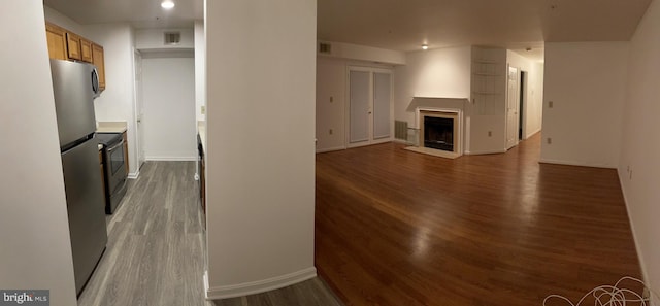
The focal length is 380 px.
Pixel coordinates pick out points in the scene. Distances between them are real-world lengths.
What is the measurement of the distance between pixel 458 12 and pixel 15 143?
4.67 metres

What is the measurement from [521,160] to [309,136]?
6.31m

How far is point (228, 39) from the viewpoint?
230 centimetres

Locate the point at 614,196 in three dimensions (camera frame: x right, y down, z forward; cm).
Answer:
(370, 56, 495)

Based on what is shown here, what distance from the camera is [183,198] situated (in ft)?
15.8

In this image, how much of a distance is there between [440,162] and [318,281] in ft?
17.1

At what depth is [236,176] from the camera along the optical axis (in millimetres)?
2443

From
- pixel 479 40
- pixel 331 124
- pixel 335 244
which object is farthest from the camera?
pixel 331 124

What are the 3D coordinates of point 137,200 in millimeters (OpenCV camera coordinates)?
(-2371, 585, 4688)

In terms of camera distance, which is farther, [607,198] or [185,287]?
[607,198]

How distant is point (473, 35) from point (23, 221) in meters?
6.58

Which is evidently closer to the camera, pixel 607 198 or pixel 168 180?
pixel 607 198

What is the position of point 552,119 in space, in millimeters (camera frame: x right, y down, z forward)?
(4193, -642, 7172)

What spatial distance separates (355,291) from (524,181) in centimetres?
422

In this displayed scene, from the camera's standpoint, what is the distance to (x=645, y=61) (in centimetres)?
412

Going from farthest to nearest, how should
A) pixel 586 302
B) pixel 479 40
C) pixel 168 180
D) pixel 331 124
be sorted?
pixel 331 124 > pixel 479 40 > pixel 168 180 > pixel 586 302

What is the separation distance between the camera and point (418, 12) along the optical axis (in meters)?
4.77

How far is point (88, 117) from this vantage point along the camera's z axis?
2.92 m

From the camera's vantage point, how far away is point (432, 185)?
5449 millimetres

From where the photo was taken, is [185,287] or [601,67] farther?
[601,67]

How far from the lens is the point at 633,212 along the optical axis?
3.78 m

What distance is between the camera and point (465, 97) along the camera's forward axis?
26.2ft

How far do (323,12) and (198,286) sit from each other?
3686 millimetres
